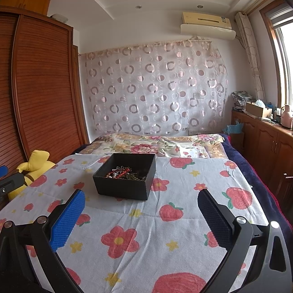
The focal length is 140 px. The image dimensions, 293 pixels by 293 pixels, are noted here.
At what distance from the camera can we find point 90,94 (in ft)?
6.905

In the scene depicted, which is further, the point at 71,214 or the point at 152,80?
the point at 152,80

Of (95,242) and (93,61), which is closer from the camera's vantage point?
(95,242)

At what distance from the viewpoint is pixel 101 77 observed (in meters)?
1.972

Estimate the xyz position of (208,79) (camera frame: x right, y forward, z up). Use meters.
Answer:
(0.938, 1.753, 1.010)

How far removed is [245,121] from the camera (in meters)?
1.483

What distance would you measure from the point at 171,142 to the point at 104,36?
205.0 cm

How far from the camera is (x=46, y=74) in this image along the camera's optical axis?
0.801 m

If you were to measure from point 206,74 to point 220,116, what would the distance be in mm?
676

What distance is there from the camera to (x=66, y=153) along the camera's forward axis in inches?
44.31

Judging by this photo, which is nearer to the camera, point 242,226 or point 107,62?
point 242,226

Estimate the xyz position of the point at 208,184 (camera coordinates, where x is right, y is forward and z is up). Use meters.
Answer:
(0.159, 0.320, -0.096)

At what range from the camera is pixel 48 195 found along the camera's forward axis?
0.304m

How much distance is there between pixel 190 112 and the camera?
201.6 centimetres

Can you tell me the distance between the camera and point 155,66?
1825mm

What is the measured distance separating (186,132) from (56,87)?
188.1cm

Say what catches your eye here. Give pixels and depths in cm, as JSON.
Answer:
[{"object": "black box", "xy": [125, 181], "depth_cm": 28.0}]

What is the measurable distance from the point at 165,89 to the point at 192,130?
0.761 meters
